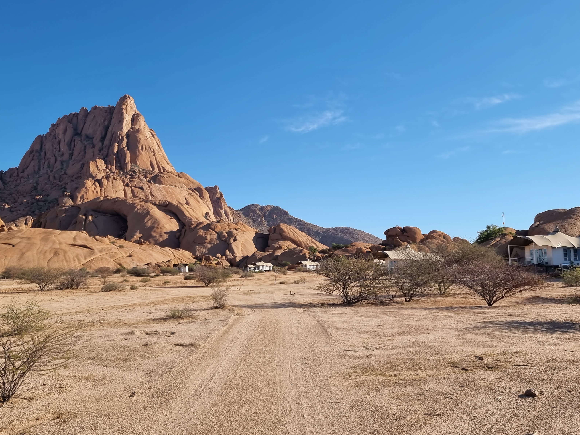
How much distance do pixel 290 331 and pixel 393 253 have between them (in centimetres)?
4031

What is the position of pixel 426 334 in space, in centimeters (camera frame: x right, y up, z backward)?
(354, -307, -1124)

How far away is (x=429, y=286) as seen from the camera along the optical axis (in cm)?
2384

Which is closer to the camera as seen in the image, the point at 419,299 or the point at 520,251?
the point at 419,299

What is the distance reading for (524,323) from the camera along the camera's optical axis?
12.7 meters

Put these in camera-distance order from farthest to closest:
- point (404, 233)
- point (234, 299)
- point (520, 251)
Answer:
point (404, 233), point (520, 251), point (234, 299)

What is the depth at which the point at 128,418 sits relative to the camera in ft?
16.9

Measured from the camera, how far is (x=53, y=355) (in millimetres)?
8109

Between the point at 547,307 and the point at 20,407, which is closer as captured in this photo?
the point at 20,407

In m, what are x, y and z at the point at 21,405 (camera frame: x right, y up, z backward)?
(-3.72, -2.60, -5.63)

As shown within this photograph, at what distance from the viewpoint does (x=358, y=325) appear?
13.0 meters

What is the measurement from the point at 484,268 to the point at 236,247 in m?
61.1

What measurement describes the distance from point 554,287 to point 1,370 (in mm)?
30698

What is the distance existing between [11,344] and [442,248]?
36.4 metres

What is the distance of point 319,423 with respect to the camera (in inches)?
199

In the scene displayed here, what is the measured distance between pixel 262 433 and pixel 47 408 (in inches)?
121

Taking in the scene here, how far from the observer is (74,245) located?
53040mm

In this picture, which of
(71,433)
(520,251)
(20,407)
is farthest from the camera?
(520,251)

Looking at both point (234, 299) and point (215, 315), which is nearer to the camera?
point (215, 315)

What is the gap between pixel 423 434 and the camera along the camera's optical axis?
474 cm

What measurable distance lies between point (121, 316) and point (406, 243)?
2152 inches

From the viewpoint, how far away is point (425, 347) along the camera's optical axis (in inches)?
375

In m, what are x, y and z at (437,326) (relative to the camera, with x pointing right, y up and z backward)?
(4.33, -3.22, -12.75)
